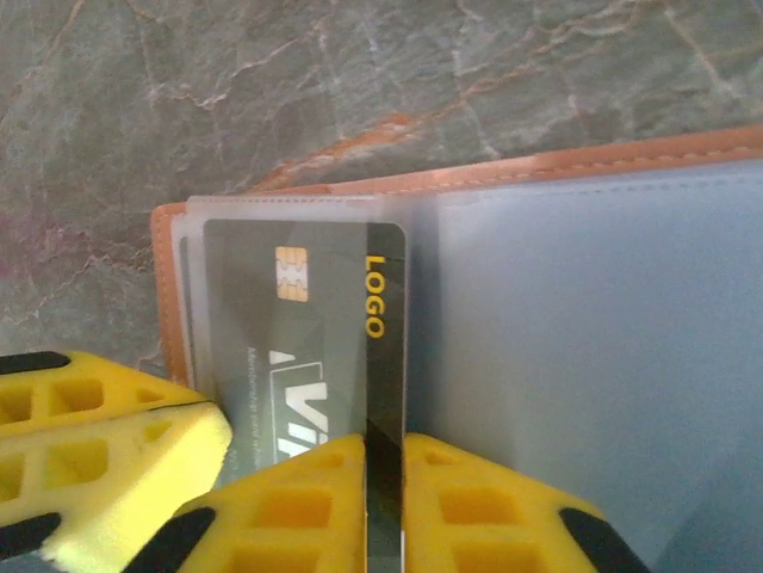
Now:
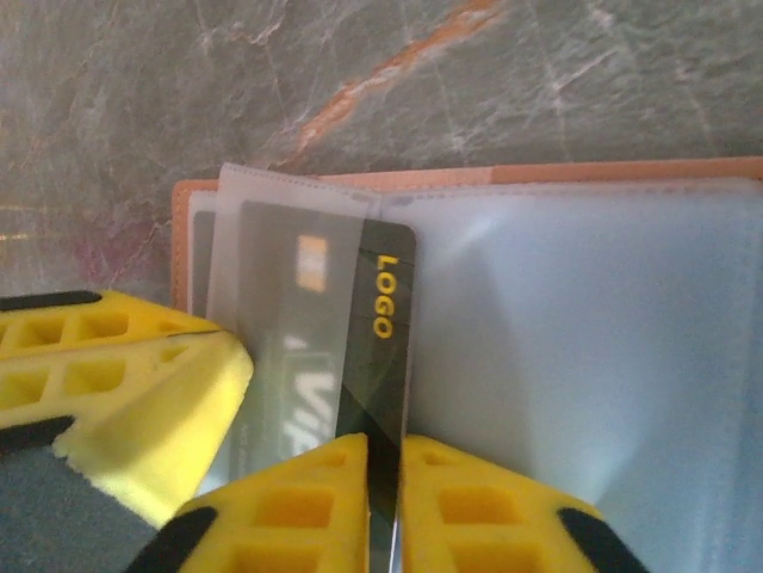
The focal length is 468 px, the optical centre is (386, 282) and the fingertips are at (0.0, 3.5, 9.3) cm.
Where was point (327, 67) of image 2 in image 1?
[267, 144]
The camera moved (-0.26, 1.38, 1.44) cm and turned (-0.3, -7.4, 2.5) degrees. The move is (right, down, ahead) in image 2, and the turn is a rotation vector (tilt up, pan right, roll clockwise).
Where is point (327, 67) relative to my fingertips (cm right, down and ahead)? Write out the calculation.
Match in image 1: (267, 144)
Lens distortion: small
With the camera's turn undone = (267, 144) rotated by (0.3, 7.4, -2.5) degrees = (324, 149)
Shift in y = 149 − 67 = 82 px
Pixels from centre = 149 − 282 = -133 px
Depth = (focal length × move down − pixels from centre × move ahead) ÷ shift = (468 × 1.38 − (-133) × 1.44) ÷ 82 = (645.84 − (-191.52)) ÷ 82 = 837.36 ÷ 82 = 10.2 cm
Right of the camera = (x − centre x) × depth ÷ focal length = (327 − 386) × 10.2 ÷ 468 = -1.3 cm
Down from the camera = (y − centre y) × depth ÷ focal length = (67 − 282) × 10.2 ÷ 468 = -4.7 cm
Offset = (right, down, depth) − fingertips = (-1.3, -4.7, 10.2) − (0.0, 3.5, 9.3) = (-1.3, -8.2, 0.9) cm
Between the fingers? no
